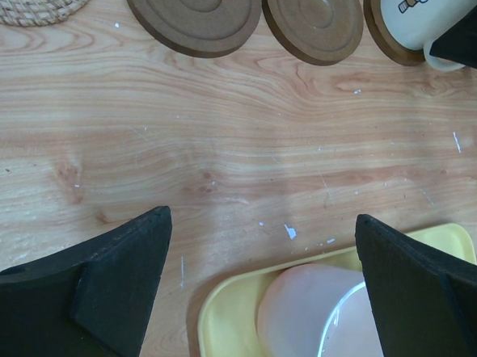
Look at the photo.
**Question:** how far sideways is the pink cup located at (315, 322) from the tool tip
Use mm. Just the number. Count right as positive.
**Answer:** 30

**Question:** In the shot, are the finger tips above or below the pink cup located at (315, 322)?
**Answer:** above

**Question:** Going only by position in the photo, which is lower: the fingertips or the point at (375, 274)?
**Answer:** the point at (375, 274)

